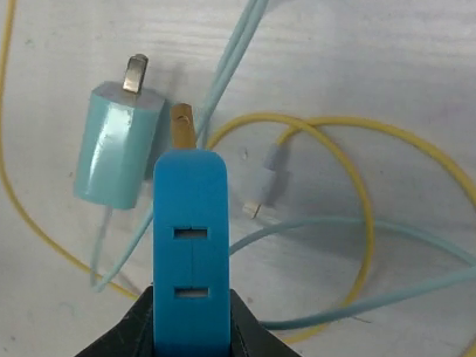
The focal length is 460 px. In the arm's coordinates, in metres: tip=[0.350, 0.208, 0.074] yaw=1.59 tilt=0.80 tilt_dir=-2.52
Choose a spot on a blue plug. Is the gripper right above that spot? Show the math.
Blue plug: pixel (190, 248)
Spot straight below the gripper: (265, 256)
Gap right in the picture ≈ 0.024 m (measured in the arm's xy plane; from this camera angle, the point appears left of the landing spot)
Gap up in the picture ≈ 0.029 m
Picture right, in the arm's axes = (cos(yaw), sin(yaw)) = (cos(1.59), sin(1.59)) = (-0.019, 1.000)
Picture up, in the arm's axes = (-sin(yaw), cos(yaw)) = (-1.000, -0.019)
Move = gap right · picture right + gap up · picture up = 0.024 · (-0.019, 1.000) + 0.029 · (-1.000, -0.019) = (-0.029, 0.023) m
Goal = tip + move = (0.350, 0.208) + (-0.029, 0.023) = (0.321, 0.231) m
Distance to move = √((-0.029)² + 0.023²) = 0.037 m
Lined up (within 0.02 m)? 0.037 ≥ 0.02, so no
